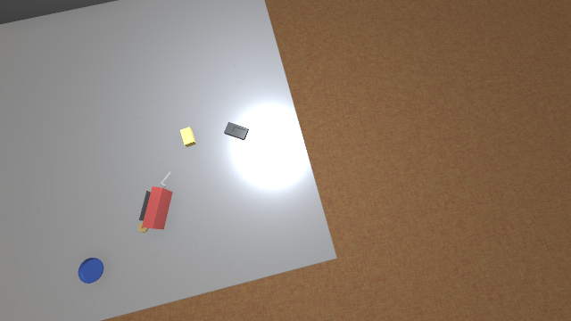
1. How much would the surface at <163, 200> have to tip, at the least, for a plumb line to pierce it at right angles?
about 88 deg
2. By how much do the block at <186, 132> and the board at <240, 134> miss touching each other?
about 110mm
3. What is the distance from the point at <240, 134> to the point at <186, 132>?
about 192mm
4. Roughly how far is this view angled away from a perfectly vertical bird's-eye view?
about 15 deg
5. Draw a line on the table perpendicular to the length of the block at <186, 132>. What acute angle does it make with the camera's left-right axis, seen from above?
about 19 deg
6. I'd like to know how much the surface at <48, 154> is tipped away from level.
about 0 deg
